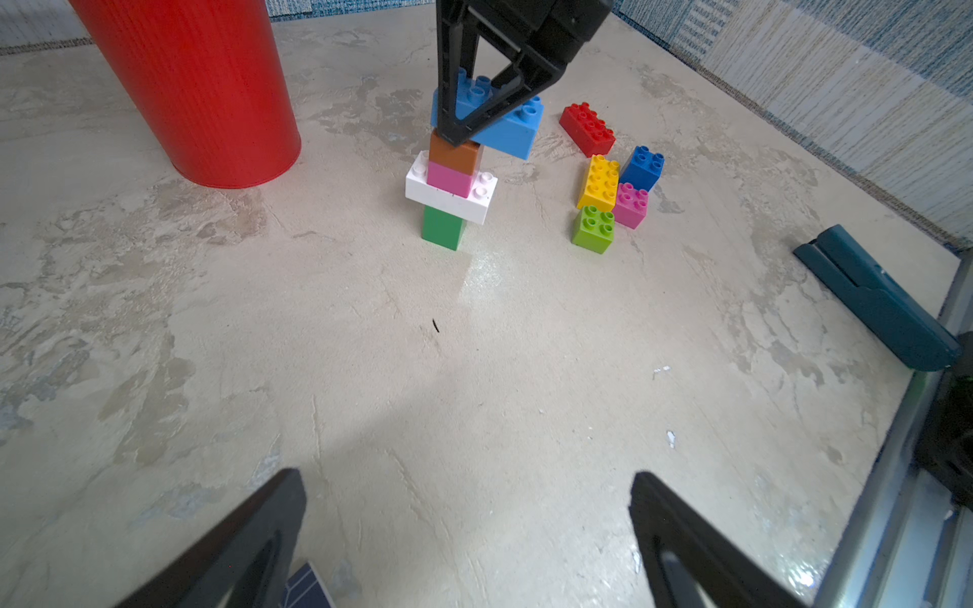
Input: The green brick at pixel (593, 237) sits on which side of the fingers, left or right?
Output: right
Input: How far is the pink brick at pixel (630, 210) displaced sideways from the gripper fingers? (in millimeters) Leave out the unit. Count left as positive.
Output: -155
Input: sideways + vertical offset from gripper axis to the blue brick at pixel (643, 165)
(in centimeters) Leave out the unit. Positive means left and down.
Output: (-17.6, -4.1)
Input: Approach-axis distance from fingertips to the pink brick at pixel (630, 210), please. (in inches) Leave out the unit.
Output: 10.8
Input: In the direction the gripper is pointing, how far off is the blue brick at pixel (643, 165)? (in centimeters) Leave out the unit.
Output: 30.6
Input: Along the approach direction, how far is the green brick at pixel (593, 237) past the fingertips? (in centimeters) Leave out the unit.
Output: 23.8
